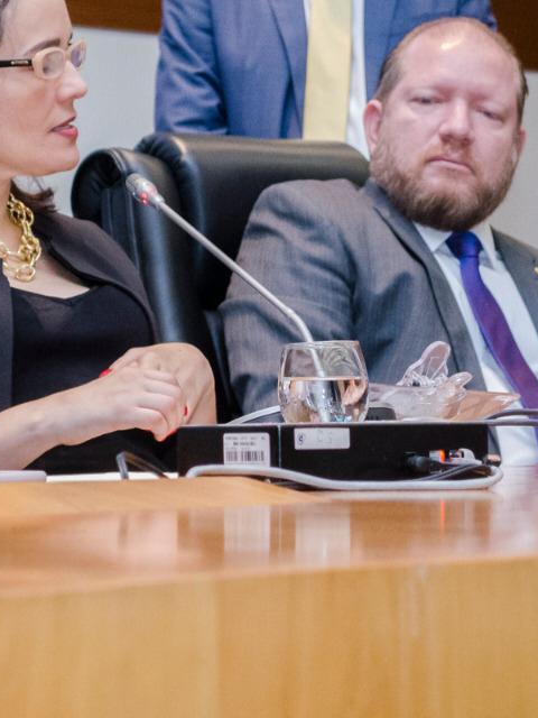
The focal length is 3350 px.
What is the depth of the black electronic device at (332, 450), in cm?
345.0
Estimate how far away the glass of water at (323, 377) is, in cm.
371.9
